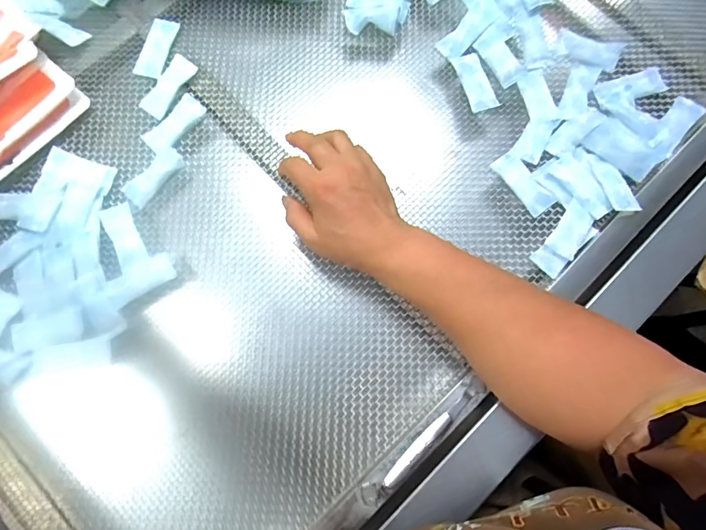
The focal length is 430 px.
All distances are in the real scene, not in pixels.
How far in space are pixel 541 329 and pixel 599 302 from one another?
0.372 feet

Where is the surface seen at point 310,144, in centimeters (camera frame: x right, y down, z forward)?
(-3.9, -11.2, 39.5)

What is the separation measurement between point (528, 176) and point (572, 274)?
107 mm

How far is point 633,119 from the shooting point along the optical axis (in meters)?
0.428

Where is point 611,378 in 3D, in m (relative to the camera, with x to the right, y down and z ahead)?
(0.179, 0.079, 0.296)

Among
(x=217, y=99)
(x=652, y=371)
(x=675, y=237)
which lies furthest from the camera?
(x=217, y=99)

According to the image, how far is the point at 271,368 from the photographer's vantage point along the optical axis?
1.326ft

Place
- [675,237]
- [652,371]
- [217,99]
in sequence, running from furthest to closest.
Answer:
[217,99] → [675,237] → [652,371]

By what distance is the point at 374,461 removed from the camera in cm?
37.5

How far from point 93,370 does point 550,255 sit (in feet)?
1.451

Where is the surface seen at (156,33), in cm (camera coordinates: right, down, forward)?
(-21.0, -24.8, 45.6)

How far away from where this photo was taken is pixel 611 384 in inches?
11.58

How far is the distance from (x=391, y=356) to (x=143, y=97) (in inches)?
14.51

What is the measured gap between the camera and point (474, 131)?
445 millimetres

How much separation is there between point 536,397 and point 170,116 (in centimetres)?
43.3

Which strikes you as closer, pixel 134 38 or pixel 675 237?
pixel 675 237

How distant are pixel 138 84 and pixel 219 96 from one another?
0.085 metres

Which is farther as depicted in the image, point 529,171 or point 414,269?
point 529,171

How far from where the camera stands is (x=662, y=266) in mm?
387

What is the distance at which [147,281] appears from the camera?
1.368 ft

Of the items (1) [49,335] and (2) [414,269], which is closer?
(2) [414,269]

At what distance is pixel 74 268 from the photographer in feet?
1.356

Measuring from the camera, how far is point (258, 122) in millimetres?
449
